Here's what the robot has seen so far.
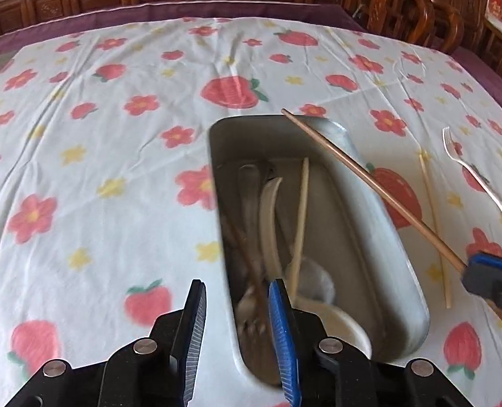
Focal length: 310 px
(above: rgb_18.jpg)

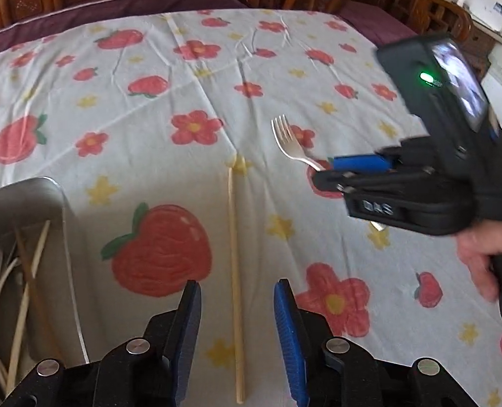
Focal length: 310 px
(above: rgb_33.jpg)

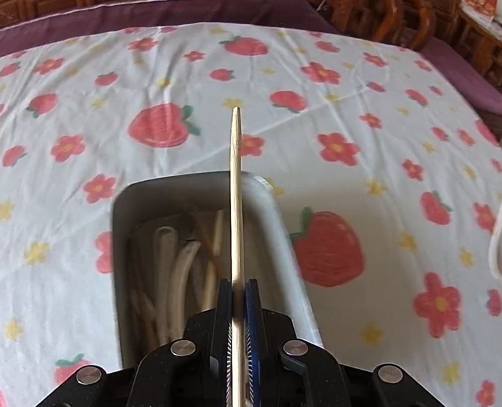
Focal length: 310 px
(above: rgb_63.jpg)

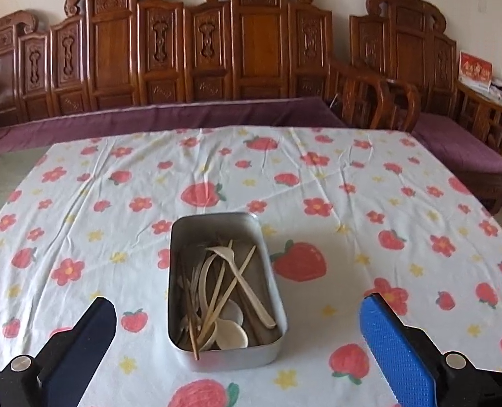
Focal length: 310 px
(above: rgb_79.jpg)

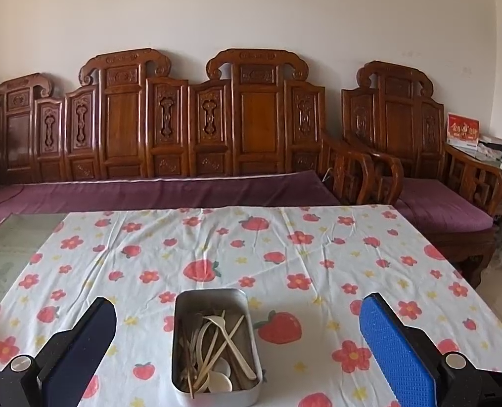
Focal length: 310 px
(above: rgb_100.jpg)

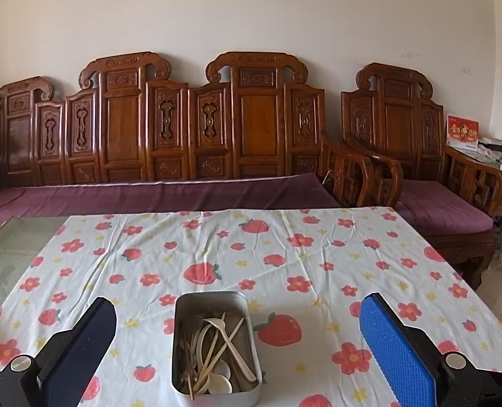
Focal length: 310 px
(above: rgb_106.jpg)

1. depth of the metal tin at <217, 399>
32.8 cm
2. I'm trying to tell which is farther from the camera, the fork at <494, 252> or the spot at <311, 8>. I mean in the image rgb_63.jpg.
The spot at <311, 8>
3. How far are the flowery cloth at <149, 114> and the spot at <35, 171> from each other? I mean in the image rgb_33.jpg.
13.6 cm
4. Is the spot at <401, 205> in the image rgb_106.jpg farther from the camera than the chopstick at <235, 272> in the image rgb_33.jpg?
Yes
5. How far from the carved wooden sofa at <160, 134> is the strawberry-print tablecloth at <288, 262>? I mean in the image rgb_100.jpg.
107.3 cm
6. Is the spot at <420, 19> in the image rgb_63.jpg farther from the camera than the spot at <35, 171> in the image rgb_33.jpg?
Yes
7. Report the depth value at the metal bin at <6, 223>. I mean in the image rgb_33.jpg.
18.8 cm
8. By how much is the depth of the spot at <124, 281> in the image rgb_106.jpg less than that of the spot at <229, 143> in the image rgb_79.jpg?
12.2 cm
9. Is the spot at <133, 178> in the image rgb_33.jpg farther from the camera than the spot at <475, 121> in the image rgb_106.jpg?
No
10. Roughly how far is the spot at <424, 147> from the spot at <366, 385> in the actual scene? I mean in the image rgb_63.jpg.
41.5 cm
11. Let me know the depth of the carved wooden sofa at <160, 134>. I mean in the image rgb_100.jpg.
146.5 cm
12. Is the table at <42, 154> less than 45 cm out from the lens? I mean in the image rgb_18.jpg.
Yes
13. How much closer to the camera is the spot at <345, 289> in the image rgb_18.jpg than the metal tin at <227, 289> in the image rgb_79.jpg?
13.6 cm
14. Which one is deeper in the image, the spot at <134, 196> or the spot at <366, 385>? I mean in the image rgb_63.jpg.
The spot at <134, 196>
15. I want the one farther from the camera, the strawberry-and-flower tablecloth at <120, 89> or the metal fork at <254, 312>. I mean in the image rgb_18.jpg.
The strawberry-and-flower tablecloth
